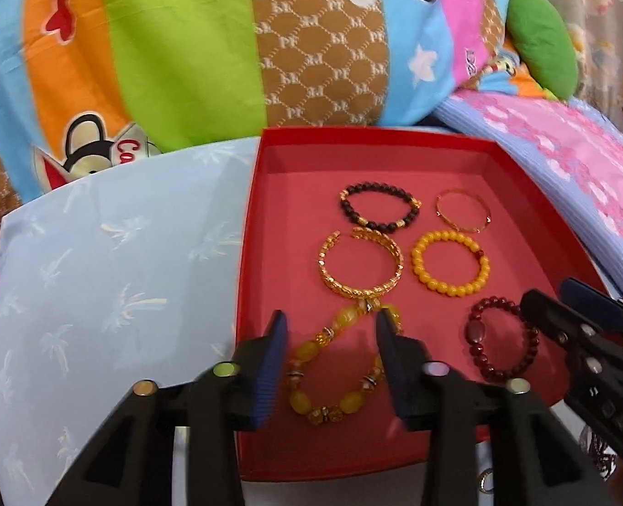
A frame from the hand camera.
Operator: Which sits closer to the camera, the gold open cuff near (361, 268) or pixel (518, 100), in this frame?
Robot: The gold open cuff near (361, 268).
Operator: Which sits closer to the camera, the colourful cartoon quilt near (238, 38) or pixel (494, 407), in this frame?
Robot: Pixel (494, 407).
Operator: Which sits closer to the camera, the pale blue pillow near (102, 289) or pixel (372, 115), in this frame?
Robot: The pale blue pillow near (102, 289).
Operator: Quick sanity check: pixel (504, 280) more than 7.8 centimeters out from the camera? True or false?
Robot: True.
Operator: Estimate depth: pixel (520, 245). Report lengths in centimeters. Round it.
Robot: 20 centimeters.
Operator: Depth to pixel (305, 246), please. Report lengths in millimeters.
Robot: 202 millimeters.
